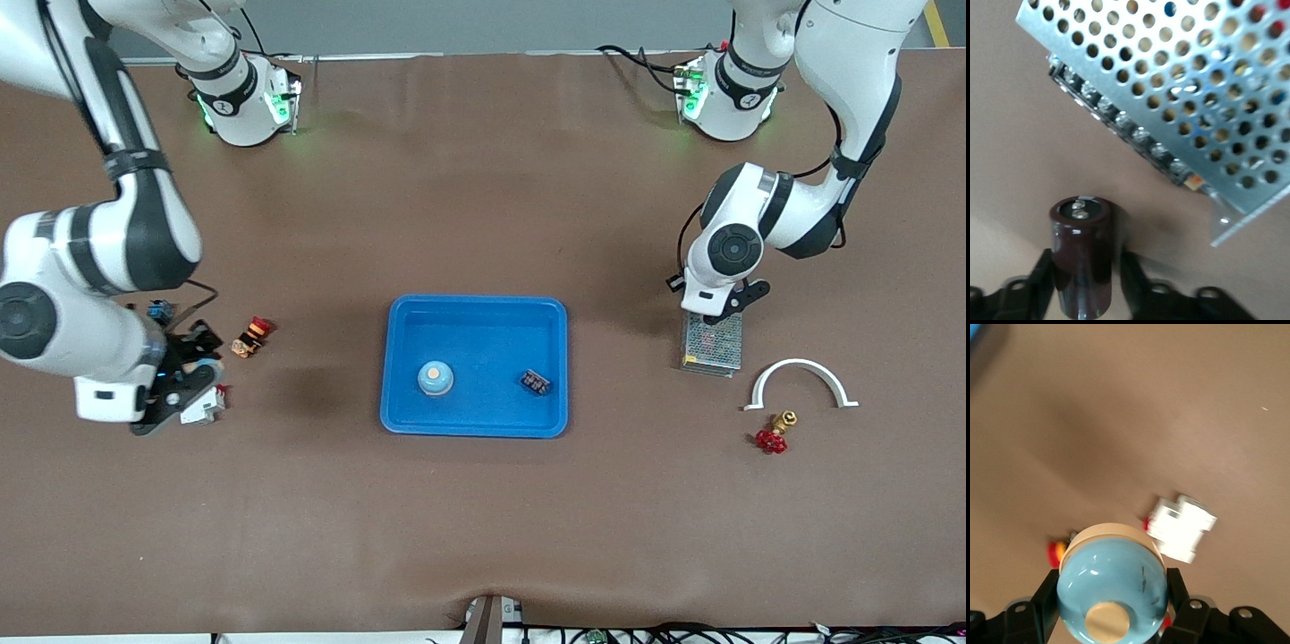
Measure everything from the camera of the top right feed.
How far would the fingers have to move in a straight line to touch the dark brown capacitor at [1081, 258] (centimeters)? That's about 4.1 cm.
